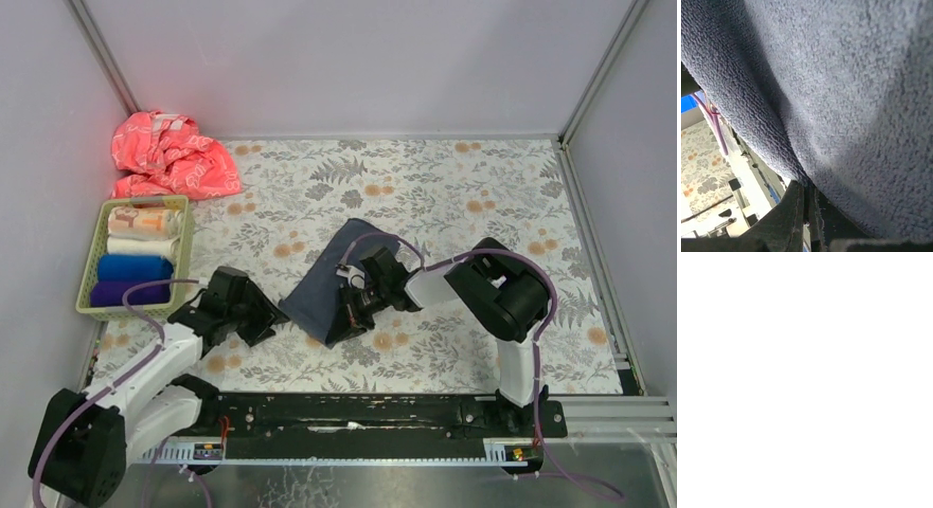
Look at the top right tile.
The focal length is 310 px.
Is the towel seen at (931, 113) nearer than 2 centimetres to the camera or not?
Nope
